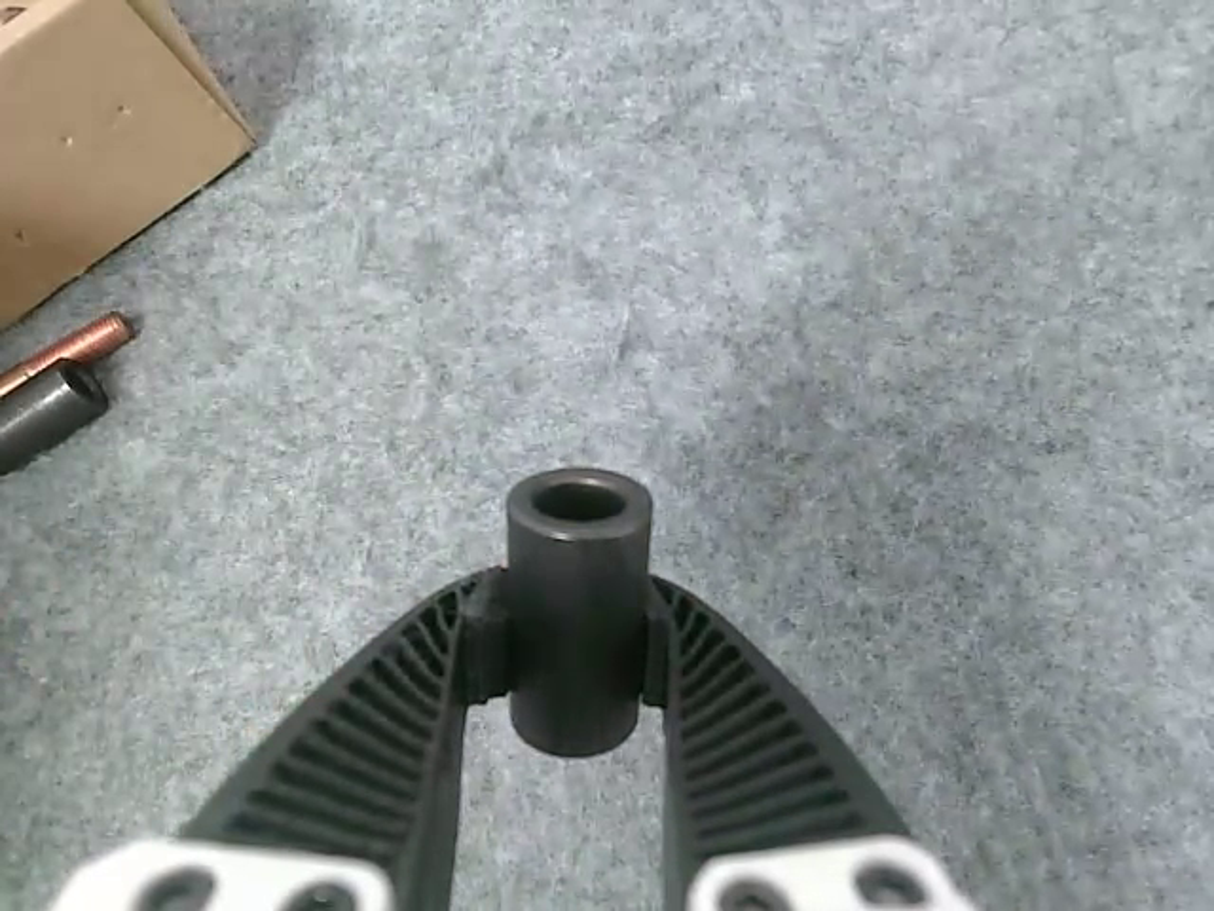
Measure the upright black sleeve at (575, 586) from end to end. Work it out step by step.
Physical span ≈ 4.2 cm
Edges: (563, 756), (585, 467)
Apparent span = √((585 − 563)² + (756 − 467)²) = 290 px
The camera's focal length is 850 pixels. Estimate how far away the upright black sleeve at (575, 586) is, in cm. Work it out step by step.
Distance = focal length × physical span ÷ apparent span = 850 × 4.2 ÷ 290 = 12.3 cm
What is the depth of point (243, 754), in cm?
21.7
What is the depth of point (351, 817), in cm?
8.3
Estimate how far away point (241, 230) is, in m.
0.262
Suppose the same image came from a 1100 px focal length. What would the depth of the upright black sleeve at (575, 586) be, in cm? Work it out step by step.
Distance = focal length × physical span ÷ apparent span = 1100 × 4.2 ÷ 290 = 15.9 cm
